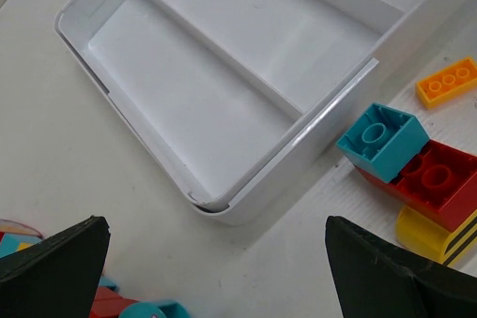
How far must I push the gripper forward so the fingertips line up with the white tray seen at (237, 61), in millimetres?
around 156 mm
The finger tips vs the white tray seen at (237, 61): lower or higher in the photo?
lower
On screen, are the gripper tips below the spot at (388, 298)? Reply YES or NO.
NO
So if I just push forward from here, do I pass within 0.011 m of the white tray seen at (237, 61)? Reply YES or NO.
NO
